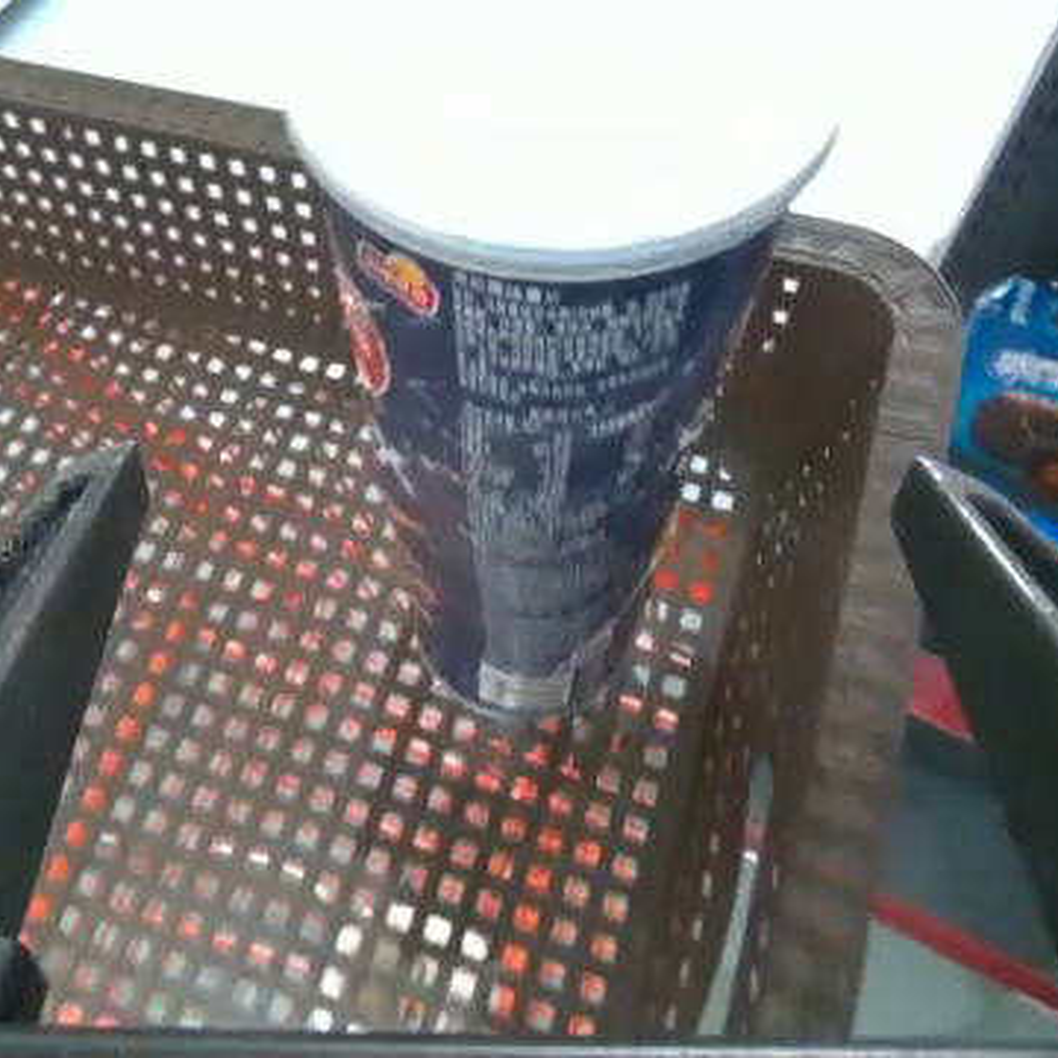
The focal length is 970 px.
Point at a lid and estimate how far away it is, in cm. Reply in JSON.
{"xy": [556, 142], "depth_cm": 12.2}
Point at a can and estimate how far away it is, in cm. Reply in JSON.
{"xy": [545, 298], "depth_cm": 12.5}
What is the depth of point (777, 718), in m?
0.243
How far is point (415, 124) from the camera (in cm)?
12.6
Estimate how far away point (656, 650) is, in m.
0.298
